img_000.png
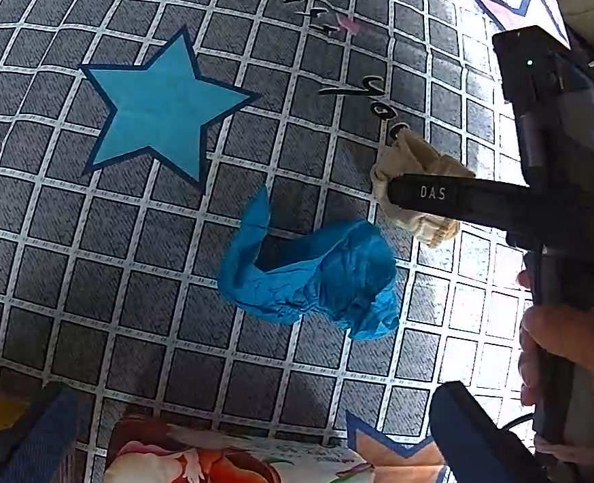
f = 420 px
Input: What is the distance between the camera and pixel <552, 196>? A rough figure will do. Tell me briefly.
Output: Close to 15 cm.
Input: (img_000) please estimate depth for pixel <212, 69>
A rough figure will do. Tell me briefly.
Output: Estimated at 29 cm.
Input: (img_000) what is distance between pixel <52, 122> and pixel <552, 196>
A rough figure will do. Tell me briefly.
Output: The distance is about 30 cm.
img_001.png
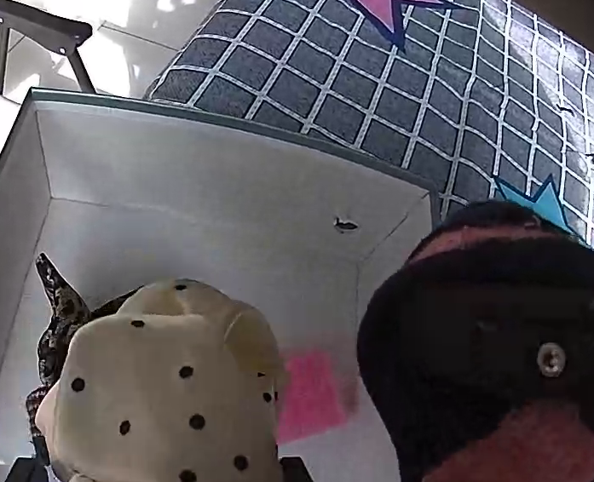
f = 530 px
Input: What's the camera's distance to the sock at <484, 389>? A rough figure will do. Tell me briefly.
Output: It's roughly 9 cm from the lens.
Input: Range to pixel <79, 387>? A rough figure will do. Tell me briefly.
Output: Pixel <79, 387> sits about 10 cm away.
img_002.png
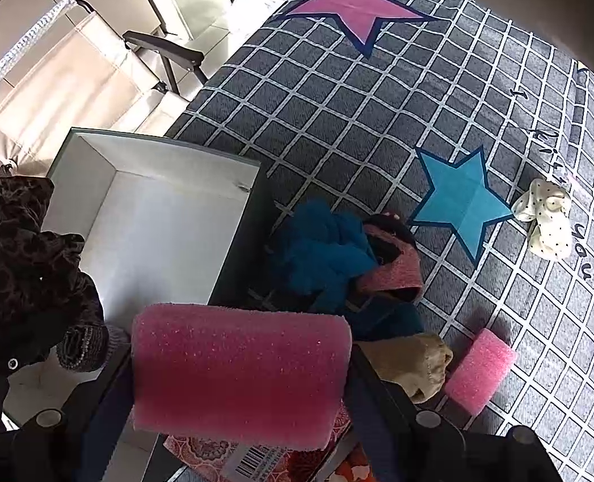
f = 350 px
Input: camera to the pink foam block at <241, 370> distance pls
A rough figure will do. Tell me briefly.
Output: It's about 10 cm away.
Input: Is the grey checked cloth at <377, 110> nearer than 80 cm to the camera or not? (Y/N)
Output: Y
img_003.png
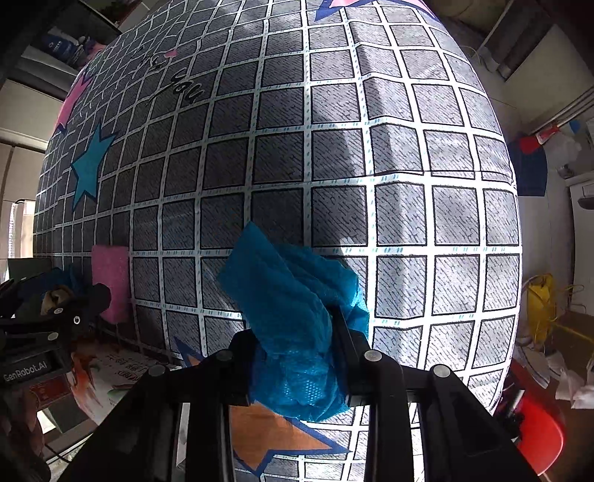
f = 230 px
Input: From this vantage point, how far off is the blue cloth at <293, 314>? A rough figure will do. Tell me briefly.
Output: About 9 cm from the camera.
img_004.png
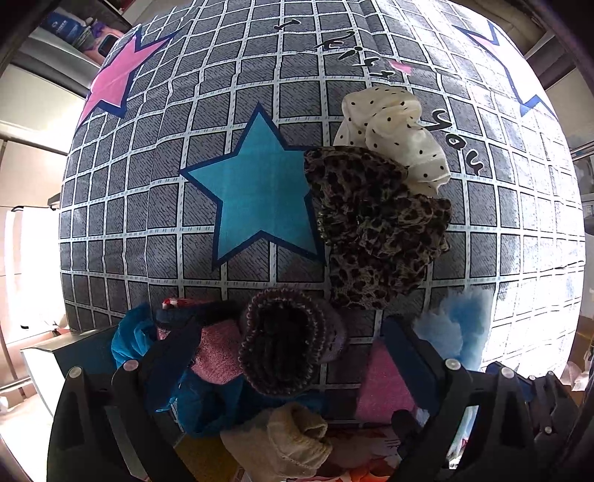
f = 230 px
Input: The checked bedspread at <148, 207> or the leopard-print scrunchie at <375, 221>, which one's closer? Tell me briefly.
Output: The closer one is the leopard-print scrunchie.
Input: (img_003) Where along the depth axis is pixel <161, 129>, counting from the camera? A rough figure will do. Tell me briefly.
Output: Somewhere near 16 cm.
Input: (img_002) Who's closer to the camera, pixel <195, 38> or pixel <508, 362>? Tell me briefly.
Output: Pixel <508, 362> is the nearer one.
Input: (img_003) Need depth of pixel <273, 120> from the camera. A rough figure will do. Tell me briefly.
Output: The depth is 14 cm.
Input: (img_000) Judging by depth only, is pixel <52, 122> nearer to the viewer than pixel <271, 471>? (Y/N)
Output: N
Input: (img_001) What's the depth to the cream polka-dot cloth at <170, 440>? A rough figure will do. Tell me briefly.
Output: Around 10 cm.
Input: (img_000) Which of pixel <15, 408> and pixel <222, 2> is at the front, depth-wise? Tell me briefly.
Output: Closer: pixel <15, 408>
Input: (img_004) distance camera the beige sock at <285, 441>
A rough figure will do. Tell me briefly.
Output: Roughly 10 cm from the viewpoint.
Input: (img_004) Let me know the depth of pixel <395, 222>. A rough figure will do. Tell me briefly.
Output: Estimated at 11 cm.
